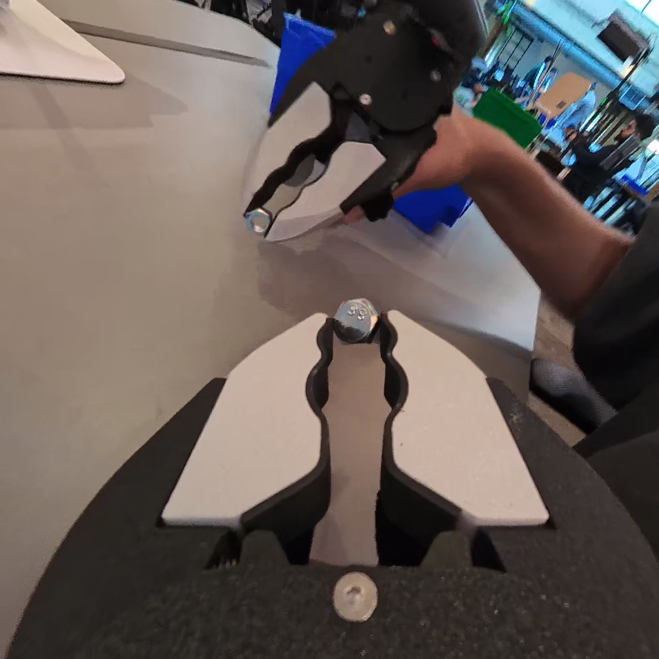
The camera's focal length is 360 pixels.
Operator: Along the viewing direction, how far away is the bolt located at x=355, y=319, in cm? Reply in plain English.
Robot: Relative to the camera, the bolt located at x=355, y=319 sits at a depth of 13.3 cm.
Operator: Which has more distance from the camera: pixel x=205, y=444 or pixel x=249, y=279? Reply in plain English.
Robot: In terms of distance to the camera, between pixel x=249, y=279 and pixel x=205, y=444 the larger belongs to pixel x=249, y=279.
Operator: From the camera, how far is pixel x=33, y=326, in cm? Reply in plain English.
Robot: From where the picture was taken, pixel x=33, y=326 is about 18.3 cm away.
Operator: distance from the bolt located at x=355, y=319 to pixel x=441, y=149, in cm? Reply in plain English.
Robot: distance from the bolt located at x=355, y=319 to pixel x=441, y=149 is roughly 19.7 cm
Operator: what is distance of pixel x=297, y=378 to the camera
Answer in cm. Reply in plain English.
Robot: Looking through the camera, pixel x=297, y=378 is about 9.4 cm away.
